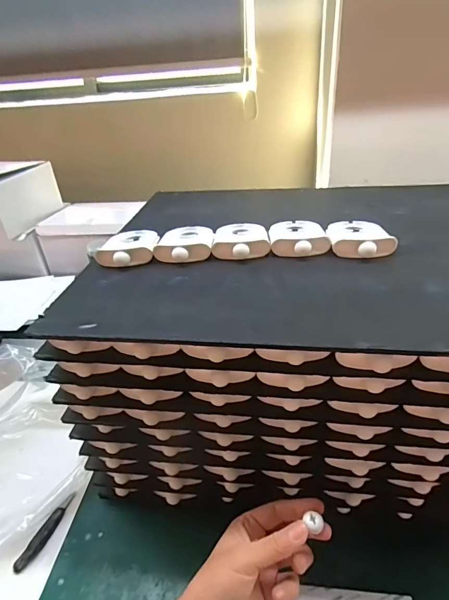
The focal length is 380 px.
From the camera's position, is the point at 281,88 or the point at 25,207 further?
the point at 281,88

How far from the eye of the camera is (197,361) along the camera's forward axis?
301 millimetres

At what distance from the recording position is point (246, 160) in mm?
1664

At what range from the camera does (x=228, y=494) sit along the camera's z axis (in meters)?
0.418

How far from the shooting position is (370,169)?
121.8cm

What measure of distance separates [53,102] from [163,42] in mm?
507

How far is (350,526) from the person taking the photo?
38.7 centimetres

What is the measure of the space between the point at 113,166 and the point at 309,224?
1852 mm

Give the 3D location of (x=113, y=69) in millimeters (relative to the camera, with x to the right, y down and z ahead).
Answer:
(-452, -936, 1562)

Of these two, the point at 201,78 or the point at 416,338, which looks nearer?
the point at 416,338

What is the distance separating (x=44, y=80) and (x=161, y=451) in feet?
5.397

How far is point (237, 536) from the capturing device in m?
0.330

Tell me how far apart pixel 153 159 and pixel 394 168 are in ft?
4.037

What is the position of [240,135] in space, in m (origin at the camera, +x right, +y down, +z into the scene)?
(0.068, -0.684, 1.600)

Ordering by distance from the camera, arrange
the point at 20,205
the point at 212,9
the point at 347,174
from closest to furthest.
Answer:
1. the point at 20,205
2. the point at 347,174
3. the point at 212,9

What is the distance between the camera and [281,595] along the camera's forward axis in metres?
0.302

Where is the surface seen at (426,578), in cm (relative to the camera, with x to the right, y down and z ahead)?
(18.5, 25.4, 35.1)

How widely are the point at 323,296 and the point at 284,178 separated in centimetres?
145.9

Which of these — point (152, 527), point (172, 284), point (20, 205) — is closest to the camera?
point (172, 284)

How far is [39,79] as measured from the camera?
1.502m

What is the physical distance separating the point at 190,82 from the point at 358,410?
1.649 m

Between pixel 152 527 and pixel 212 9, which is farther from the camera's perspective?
pixel 212 9

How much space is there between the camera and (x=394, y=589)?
13.65 inches
